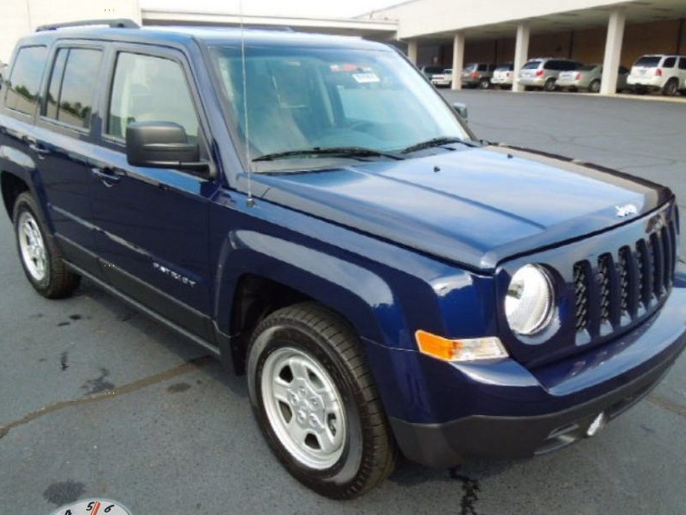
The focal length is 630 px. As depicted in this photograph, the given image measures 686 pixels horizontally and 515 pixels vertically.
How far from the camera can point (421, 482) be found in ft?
9.42

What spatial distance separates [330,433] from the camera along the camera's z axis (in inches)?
107

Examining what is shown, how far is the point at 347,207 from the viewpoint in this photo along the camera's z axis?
2.49m

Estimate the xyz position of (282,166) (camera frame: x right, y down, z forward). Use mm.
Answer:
(-283, -423, 2955)

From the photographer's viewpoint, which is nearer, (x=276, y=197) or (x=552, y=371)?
(x=552, y=371)

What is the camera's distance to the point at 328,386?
262cm

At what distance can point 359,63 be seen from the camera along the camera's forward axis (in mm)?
3827

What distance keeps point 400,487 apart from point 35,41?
167 inches

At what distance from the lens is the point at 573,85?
119 ft

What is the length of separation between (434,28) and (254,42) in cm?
4911

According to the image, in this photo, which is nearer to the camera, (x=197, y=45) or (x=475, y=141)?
(x=197, y=45)

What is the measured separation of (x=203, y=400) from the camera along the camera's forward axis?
356 centimetres

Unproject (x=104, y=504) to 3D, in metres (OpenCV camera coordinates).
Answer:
(-1.03, 1.07, 2.71)

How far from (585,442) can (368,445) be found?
4.42 feet

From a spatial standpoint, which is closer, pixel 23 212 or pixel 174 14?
pixel 23 212

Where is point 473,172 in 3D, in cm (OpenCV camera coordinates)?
(62, -41, 304)

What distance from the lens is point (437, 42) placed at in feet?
202

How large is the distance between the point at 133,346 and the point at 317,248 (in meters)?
2.26

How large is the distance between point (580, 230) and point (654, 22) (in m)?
45.4

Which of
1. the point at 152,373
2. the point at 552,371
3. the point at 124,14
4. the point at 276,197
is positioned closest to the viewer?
the point at 552,371

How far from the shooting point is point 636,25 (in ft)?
139

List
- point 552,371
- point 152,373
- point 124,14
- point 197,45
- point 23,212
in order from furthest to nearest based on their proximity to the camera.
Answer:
point 124,14, point 23,212, point 152,373, point 197,45, point 552,371

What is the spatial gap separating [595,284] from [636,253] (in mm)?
374
